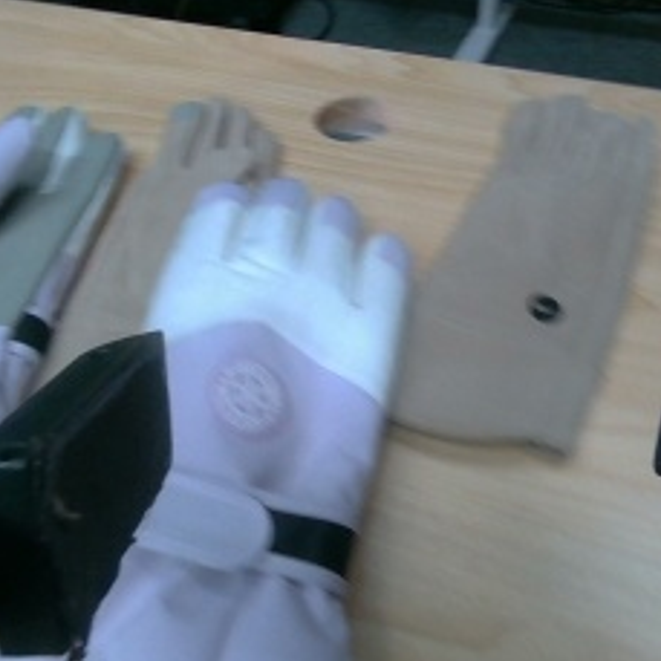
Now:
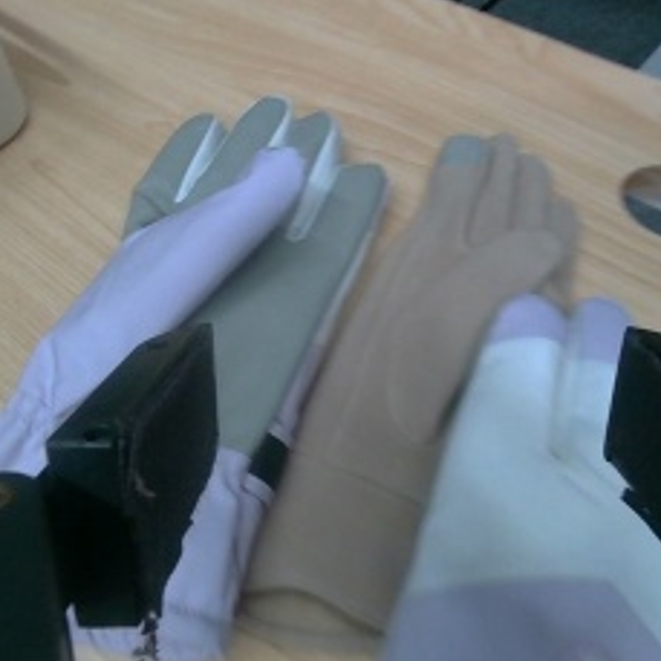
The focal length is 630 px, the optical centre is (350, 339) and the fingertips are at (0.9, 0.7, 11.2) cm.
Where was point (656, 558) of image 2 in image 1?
[305, 307]
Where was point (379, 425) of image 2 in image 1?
[123, 297]
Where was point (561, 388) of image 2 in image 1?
[238, 226]
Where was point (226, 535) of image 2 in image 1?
out of view
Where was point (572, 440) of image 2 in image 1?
[239, 250]
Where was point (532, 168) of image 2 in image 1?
[236, 113]
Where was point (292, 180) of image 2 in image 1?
[23, 141]
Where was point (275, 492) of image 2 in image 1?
[43, 356]
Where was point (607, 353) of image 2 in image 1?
[277, 202]
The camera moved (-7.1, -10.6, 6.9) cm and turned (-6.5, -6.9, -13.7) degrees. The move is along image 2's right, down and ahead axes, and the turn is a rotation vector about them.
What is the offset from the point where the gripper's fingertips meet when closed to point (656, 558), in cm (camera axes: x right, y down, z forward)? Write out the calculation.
Match in image 1: (305, 307)
Lens distortion: small
With the camera's turn undone = (305, 307) rotated by (6.5, 6.9, 13.7) degrees = (398, 234)
Disparity in y = 234 - 558 = -324 px
Pixels from centre = 234 - 339 = -105 px
Depth = (focal length * move down - pixels from centre * move ahead) / disparity = (630 * (-10.6) - (-105) * 6.9) / (-324) = (-6678 - (-724.5)) / (-324) = -5953.5 / (-324) = 18.4 cm
Right of the camera = (x - centre x) * depth / focal length = (656 - 350) * 18.4 / 630 = 8.9 cm
Down from the camera = (y - centre y) * depth / focal length = (558 - 339) * 18.4 / 630 = 6.4 cm
From the fingertips = (right, down, depth) - fingertips = (8.9, 6.4, 18.4) - (0.9, 0.7, 11.2) = (8.0, 5.7, 7.2) cm
Between the fingers? no
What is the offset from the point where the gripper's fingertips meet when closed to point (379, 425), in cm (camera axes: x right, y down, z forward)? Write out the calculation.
Match in image 1: (123, 297)
Lens distortion: small
With the camera's turn undone = (123, 297) rotated by (6.5, 6.9, 13.7) degrees = (226, 184)
Disparity in y = 184 - 425 = -241 px
Pixels from centre = 184 - 339 = -155 px
Depth = (focal length * move down - pixels from centre * move ahead) / disparity = (630 * (-10.6) - (-155) * 6.9) / (-241) = (-6678 - (-1069.5)) / (-241) = -5608.5 / (-241) = 23.3 cm
Right of the camera = (x - centre x) * depth / focal length = (379 - 350) * 23.3 / 630 = 1.1 cm
Down from the camera = (y - centre y) * depth / focal length = (425 - 339) * 23.3 / 630 = 3.2 cm
From the fingertips = (right, down, depth) - fingertips = (1.1, 3.2, 23.3) - (0.9, 0.7, 11.2) = (0.2, 2.5, 12.1) cm
Between the fingers? no
